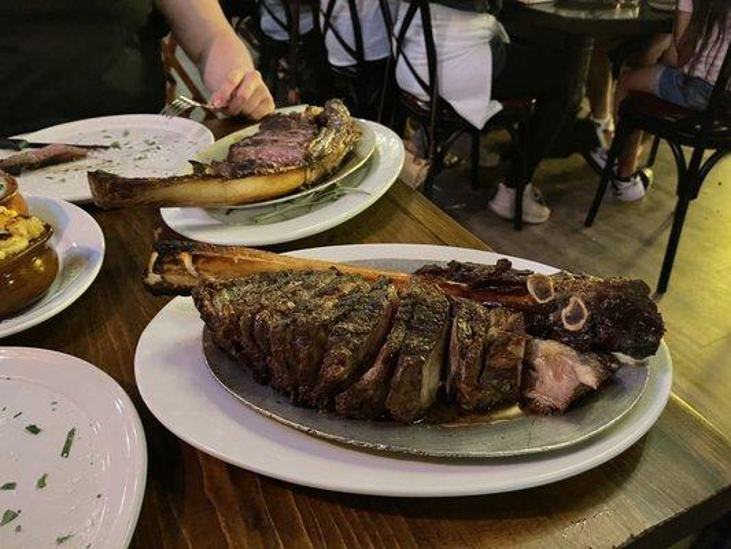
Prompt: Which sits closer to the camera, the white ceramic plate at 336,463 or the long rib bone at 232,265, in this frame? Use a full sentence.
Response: From the camera's viewpoint, the closer of the white ceramic plate at 336,463 and the long rib bone at 232,265 is the white ceramic plate.

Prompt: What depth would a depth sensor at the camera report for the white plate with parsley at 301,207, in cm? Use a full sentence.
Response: The white plate with parsley at 301,207 is at a depth of 90.0 cm.

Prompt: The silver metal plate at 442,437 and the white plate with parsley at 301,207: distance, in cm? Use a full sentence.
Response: distance from the silver metal plate at 442,437 to the white plate with parsley at 301,207 is roughly 35.4 cm

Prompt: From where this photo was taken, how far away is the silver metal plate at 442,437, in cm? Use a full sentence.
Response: Looking through the camera, the silver metal plate at 442,437 is about 60.9 cm away.

